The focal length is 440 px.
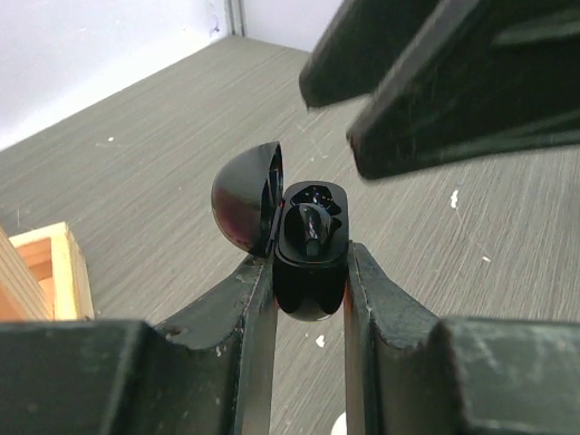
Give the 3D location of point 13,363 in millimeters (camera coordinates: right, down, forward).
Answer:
(-21, 11, 34)

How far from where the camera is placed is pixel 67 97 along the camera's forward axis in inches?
26.64

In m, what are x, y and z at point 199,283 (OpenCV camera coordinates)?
(-0.084, 0.061, 0.414)

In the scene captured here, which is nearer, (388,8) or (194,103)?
(388,8)

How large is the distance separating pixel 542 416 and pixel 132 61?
2.711ft

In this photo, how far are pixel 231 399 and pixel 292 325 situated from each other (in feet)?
1.039

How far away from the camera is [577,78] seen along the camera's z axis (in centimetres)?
8.4

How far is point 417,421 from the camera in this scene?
0.170 ft

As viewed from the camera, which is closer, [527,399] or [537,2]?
[527,399]

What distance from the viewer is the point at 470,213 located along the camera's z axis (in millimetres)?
465

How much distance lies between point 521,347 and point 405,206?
18.05 inches

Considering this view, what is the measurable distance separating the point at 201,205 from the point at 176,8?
1.588 feet

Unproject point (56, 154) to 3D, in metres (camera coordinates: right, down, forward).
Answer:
(-0.306, -0.083, 0.584)

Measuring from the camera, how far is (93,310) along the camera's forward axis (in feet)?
1.302

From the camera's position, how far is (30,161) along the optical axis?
57.5 cm

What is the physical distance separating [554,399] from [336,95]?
0.381ft

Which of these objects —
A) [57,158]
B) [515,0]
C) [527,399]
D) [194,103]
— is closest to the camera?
[527,399]

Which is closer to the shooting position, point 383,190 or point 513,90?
point 513,90

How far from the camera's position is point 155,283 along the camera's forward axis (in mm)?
417

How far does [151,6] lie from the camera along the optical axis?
745 mm

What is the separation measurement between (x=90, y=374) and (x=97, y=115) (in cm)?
70.2

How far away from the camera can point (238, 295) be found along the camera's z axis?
9.6 cm

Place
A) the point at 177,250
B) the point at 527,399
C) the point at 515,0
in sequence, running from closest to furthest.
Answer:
the point at 527,399 < the point at 515,0 < the point at 177,250
